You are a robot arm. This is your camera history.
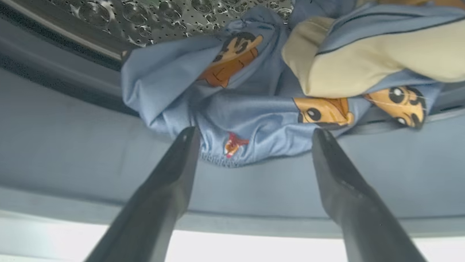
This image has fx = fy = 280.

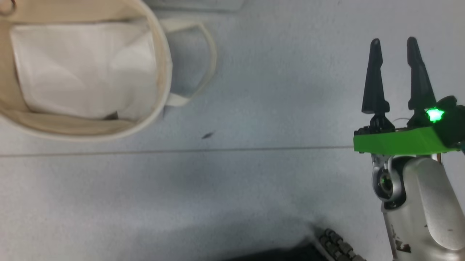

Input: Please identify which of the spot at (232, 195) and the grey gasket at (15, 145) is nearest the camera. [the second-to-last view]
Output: The grey gasket at (15, 145).
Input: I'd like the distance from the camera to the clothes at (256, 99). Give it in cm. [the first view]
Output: 15.0 cm.
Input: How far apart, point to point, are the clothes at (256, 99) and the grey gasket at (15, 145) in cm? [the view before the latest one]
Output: 10.8 cm.
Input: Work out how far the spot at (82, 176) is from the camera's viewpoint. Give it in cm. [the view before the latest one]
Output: 14.1 cm.
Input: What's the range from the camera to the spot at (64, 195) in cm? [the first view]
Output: 13.6 cm.
